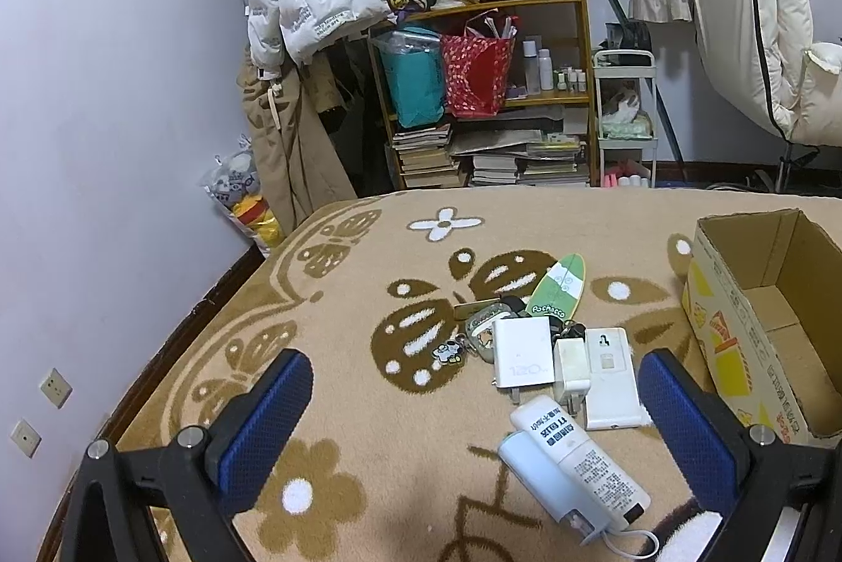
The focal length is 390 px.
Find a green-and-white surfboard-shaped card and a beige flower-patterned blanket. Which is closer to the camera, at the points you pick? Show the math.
Green-and-white surfboard-shaped card: pixel (556, 296), depth ~ 42.9 cm
Beige flower-patterned blanket: pixel (391, 527), depth ~ 24.1 cm
Depths: 24.1 < 42.9
Closer to the camera: beige flower-patterned blanket
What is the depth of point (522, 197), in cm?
64.3
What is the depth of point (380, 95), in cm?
121.9
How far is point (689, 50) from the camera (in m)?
1.185
